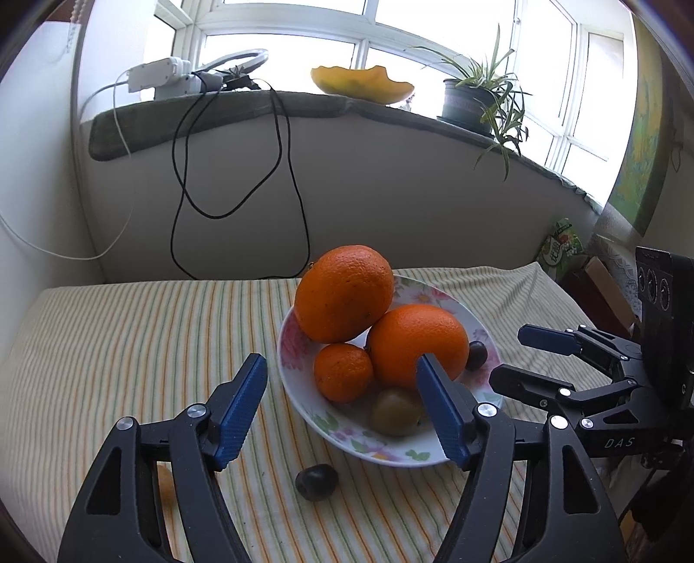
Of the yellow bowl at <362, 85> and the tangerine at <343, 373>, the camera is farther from the yellow bowl.
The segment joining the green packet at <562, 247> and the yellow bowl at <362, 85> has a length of 72.1 cm.
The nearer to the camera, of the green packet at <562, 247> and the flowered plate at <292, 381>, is the flowered plate.
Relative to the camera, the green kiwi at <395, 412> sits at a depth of 14.3 cm.
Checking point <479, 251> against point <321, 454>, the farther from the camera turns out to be point <479, 251>.
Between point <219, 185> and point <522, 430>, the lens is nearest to point <522, 430>.
